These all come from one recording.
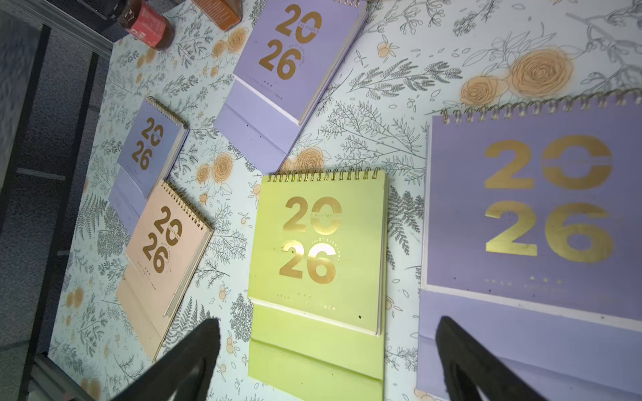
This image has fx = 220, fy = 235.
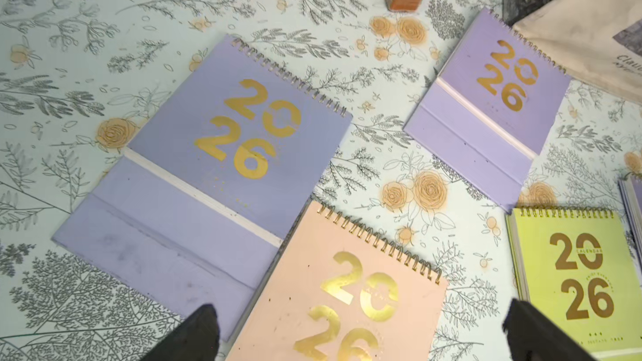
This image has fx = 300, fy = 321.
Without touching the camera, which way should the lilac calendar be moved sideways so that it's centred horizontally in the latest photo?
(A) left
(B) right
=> A
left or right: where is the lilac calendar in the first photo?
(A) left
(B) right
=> B
